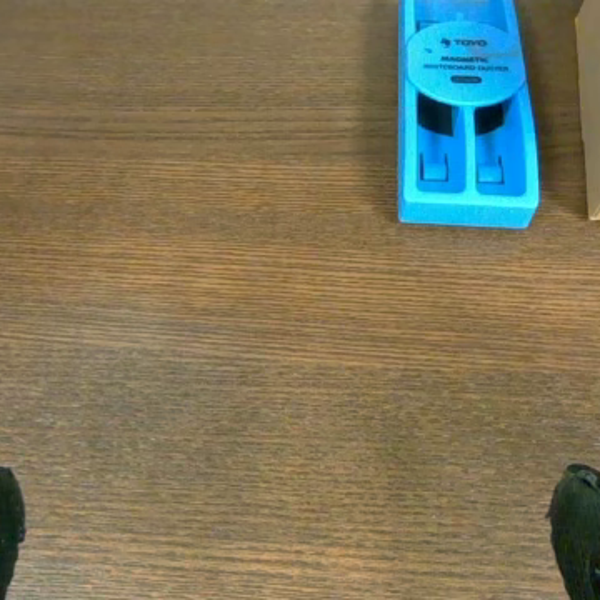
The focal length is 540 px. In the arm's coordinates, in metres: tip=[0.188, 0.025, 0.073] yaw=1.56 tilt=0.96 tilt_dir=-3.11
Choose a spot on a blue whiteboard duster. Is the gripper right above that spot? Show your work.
Blue whiteboard duster: at (467, 125)
Spot straight below the gripper: (305, 539)
Offset right in the image: about 0.068 m
Offset up in the image: about 0.155 m
Image right, in the arm's axes = (cos(yaw), sin(yaw)) = (cos(1.56), sin(1.56)) = (0.011, 1.000)
Image up, in the arm's axes = (-sin(yaw), cos(yaw)) = (-1.000, 0.011)
Move = offset right * image right + offset up * image up = 0.068 * (0.011, 1.000) + 0.155 * (-1.000, 0.011) = (-0.154, 0.070) m
New position = tip + move = (0.188, 0.025) + (-0.154, 0.070) = (0.034, 0.095) m
Distance to move = sqrt((-0.154)^2 + 0.070^2) = 0.169 m
Lined up (within 0.02 m)? 0.169 >= 0.02, so no
